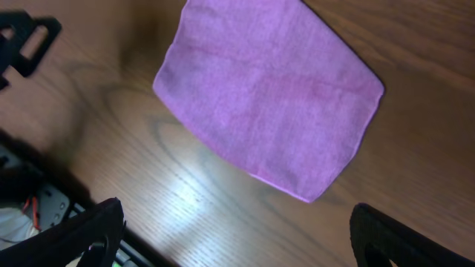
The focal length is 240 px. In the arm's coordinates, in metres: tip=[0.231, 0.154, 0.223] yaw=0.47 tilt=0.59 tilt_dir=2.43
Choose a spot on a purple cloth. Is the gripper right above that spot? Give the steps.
Purple cloth: at (264, 84)
Going straight down, the gripper lands at: (278, 178)
Gap right in the picture ~ -0.018 m
Gap up in the picture ~ 0.125 m
Picture right, in the arm's axes = (cos(yaw), sin(yaw)) = (cos(0.47), sin(0.47)) = (0.892, 0.453)
Picture up, in the arm's axes = (-sin(yaw), cos(yaw)) = (-0.453, 0.892)
Move = gap right * picture right + gap up * picture up = -0.018 * (0.892, 0.453) + 0.125 * (-0.453, 0.892) = (-0.073, 0.103) m
Target = tip + move = (0.231, 0.154) + (-0.073, 0.103) = (0.158, 0.257) m
Distance to move = sqrt((-0.073)**2 + 0.103**2) = 0.126 m
Lined up (within 0.02 m)? 0.126 >= 0.02, so no
